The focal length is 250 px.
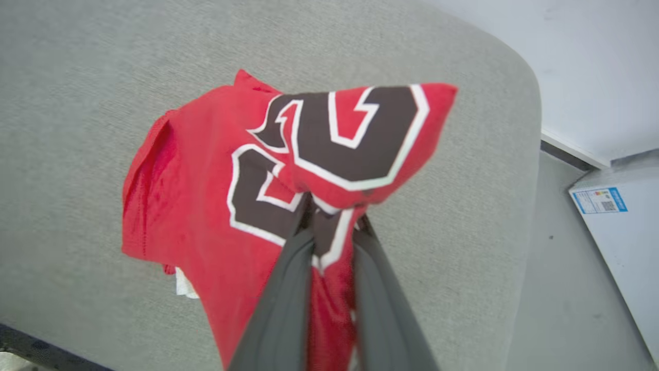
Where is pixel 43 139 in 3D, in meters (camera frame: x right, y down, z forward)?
(-0.245, -0.037, 0.207)

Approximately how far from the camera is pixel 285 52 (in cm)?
26.2

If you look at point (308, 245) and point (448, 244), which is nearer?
point (308, 245)

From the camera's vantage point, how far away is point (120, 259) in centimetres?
20.7

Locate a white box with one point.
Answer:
(623, 227)

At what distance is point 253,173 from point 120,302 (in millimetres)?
201

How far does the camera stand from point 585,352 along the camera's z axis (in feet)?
2.178

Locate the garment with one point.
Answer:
(205,205)

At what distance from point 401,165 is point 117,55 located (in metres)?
0.291

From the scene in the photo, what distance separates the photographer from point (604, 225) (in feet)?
2.144

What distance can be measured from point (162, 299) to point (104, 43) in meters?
0.242

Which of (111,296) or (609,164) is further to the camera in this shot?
(609,164)

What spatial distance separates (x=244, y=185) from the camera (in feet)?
0.361

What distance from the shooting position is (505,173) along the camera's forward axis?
0.294 metres

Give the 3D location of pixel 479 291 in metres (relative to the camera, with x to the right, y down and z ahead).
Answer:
(0.157, 0.114, 0.259)

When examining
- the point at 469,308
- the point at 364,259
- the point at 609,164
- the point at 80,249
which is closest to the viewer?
the point at 364,259

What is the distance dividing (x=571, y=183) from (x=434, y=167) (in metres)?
0.777

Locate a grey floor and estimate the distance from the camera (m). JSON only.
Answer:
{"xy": [561, 288], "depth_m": 0.676}

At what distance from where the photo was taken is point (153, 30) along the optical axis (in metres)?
0.241

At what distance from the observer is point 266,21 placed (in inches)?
10.50
